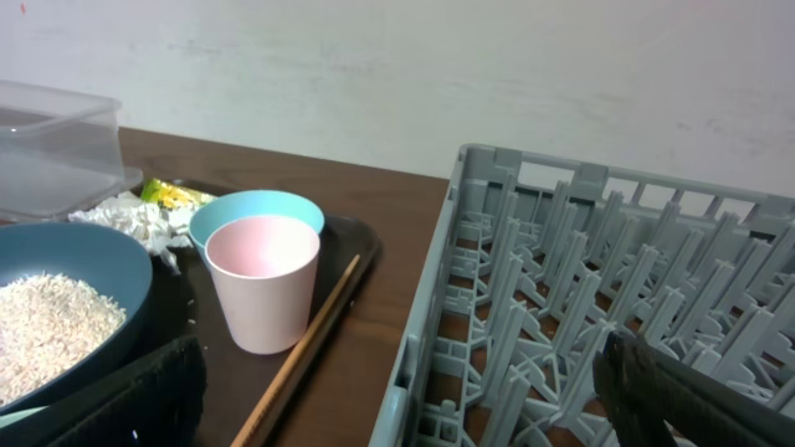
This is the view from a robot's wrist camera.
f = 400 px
- Exercise: find the lateral displacement from the fingertips to the cup near (x=262, y=279).
Options: right by 79 millimeters | left by 79 millimeters
- left by 79 millimeters
- What's the camera's distance to the cup near (x=262, y=279)?
Options: 375 millimeters | 240 millimeters
- 240 millimeters
